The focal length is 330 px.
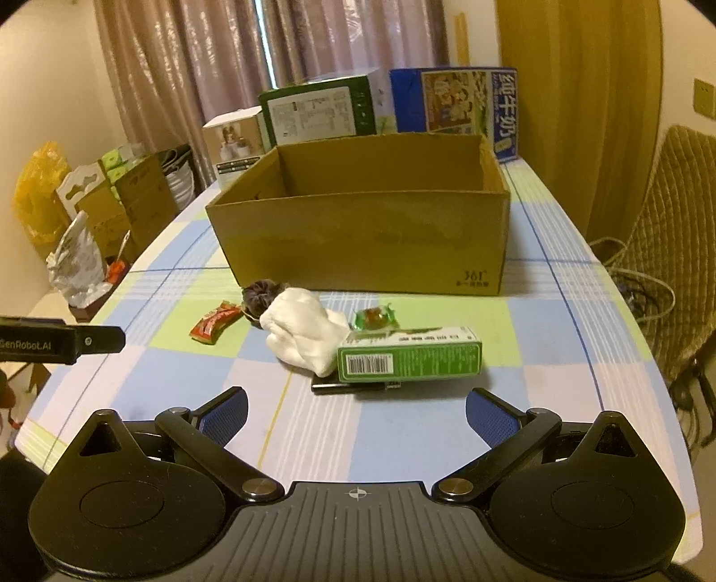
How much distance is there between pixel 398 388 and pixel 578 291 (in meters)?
0.270

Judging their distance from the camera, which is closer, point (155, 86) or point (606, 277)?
point (606, 277)

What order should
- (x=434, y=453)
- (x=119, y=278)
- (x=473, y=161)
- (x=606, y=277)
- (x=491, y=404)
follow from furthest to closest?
1. (x=119, y=278)
2. (x=473, y=161)
3. (x=606, y=277)
4. (x=434, y=453)
5. (x=491, y=404)

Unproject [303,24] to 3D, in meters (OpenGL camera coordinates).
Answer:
(-0.203, 1.132, -0.971)

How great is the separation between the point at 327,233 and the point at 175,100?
173.1 cm

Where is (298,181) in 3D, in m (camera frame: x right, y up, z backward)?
(-0.100, 0.223, -0.563)

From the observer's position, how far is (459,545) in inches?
1.60

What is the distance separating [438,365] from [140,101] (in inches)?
85.28

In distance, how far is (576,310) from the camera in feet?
1.083

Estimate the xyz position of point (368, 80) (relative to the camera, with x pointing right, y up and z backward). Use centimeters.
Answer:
(2.6, 39.9, -49.2)

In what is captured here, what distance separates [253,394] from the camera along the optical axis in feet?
1.032

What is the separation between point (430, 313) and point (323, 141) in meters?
0.343

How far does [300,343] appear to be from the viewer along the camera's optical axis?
30.6 cm

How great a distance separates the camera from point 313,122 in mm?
558

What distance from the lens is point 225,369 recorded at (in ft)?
1.131

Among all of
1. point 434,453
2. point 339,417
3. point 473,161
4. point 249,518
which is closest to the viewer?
point 249,518

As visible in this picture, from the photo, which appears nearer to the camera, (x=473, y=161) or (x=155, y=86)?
(x=473, y=161)

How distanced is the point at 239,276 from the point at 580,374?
43.1 cm

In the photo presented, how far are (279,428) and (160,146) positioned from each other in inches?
80.90

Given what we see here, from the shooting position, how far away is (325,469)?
24.7 cm

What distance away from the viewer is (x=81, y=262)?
991 millimetres

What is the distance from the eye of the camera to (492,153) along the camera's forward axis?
0.374m
